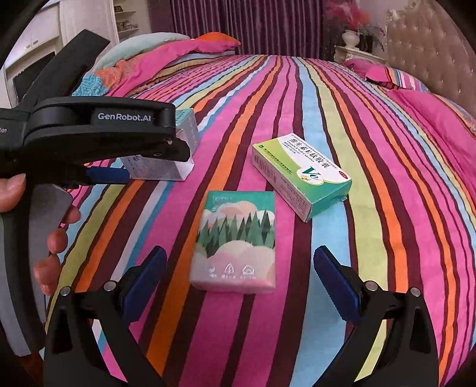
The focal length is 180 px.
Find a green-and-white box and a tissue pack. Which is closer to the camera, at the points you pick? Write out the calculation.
Green-and-white box: at (309, 182), depth ≈ 13.3 cm
Tissue pack: at (233, 253), depth ≈ 10.4 cm
Comparison: 10.4 < 13.3
Closer: tissue pack
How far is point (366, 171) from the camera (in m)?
0.172
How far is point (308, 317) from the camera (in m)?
0.092
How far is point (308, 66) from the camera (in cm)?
62.0
